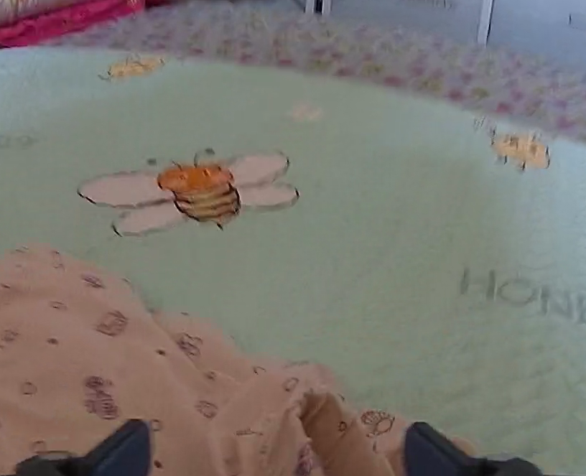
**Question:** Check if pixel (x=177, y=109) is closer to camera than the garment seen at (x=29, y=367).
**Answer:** no

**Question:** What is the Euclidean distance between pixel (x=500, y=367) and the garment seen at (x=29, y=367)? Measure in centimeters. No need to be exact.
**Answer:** 25 centimeters

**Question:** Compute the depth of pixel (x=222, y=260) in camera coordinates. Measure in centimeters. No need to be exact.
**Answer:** 35 centimeters

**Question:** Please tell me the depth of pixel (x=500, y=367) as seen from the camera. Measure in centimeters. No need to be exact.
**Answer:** 27 centimeters

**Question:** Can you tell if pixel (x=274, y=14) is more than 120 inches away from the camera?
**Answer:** no

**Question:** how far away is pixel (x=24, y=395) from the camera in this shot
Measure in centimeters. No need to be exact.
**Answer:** 22 centimeters

